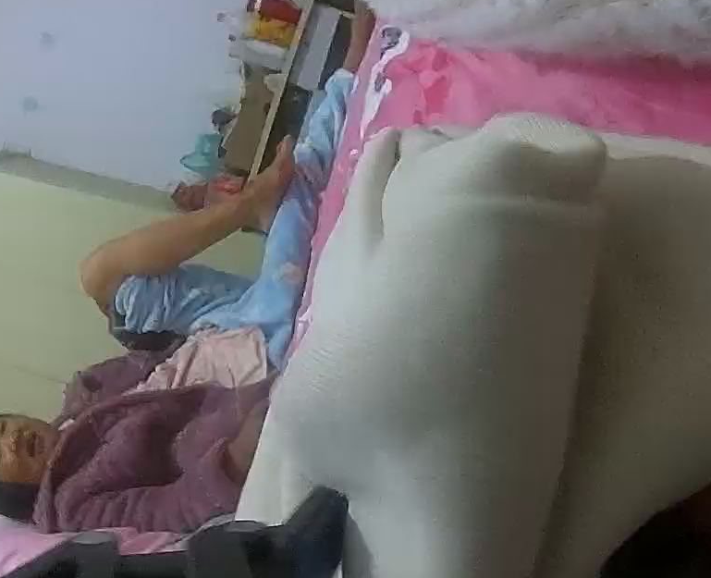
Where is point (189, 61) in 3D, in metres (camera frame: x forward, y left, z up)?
(2.302, 0.597, 0.794)

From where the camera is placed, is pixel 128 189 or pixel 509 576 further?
pixel 128 189

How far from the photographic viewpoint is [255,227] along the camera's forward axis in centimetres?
120.0

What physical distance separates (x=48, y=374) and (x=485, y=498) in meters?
2.379

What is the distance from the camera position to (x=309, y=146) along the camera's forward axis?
3.825 ft

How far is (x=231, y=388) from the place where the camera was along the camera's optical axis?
112.0cm

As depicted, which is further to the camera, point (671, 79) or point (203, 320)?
point (203, 320)

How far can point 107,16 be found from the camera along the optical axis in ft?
7.487

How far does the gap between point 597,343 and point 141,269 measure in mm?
1198

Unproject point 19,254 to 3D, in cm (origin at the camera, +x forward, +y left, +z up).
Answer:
(211.8, 112.0, 12.7)

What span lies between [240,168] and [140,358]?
0.991m

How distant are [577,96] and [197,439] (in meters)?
0.987

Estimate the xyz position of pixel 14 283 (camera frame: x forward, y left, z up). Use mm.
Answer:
(2136, 1151, 35)

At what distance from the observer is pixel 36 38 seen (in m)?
2.298

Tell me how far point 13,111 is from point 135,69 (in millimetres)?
523

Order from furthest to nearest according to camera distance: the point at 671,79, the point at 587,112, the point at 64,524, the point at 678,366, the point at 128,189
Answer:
the point at 128,189 → the point at 64,524 → the point at 587,112 → the point at 671,79 → the point at 678,366

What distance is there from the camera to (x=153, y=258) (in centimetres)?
120.2

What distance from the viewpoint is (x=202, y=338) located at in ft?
4.018

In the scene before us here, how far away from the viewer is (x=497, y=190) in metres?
0.074

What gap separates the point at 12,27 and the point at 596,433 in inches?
109.64

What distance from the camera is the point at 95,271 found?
47.47 inches

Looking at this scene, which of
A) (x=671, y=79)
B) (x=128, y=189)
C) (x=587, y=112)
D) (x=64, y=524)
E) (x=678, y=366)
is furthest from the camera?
(x=128, y=189)

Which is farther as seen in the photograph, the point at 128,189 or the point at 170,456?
the point at 128,189
